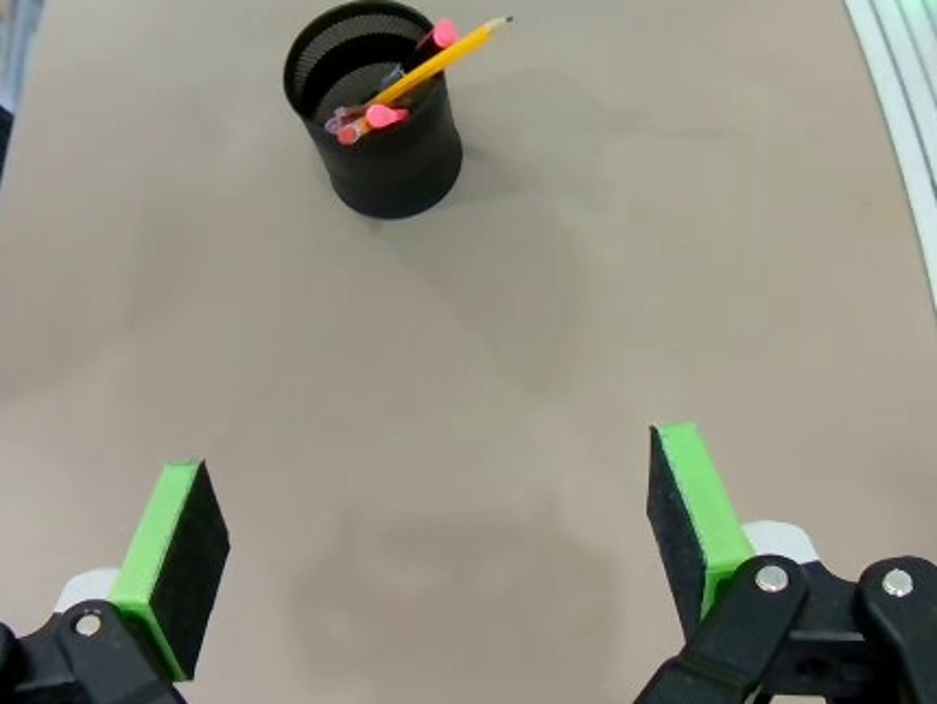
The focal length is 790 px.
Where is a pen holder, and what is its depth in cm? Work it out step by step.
Pixel: (396, 171)
Edges: (345, 4), (397, 216)
Size in the image = √((397 - 345)² + (216 - 4)²) = 218 px
Real size ≈ 12.4 cm
Depth = focal length · real size / size in the image = 790 · 12.4 / 218 = 44.9 cm
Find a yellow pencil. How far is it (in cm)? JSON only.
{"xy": [396, 88], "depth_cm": 36.1}
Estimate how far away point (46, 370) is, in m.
0.458
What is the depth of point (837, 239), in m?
0.421
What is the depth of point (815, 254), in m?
0.420
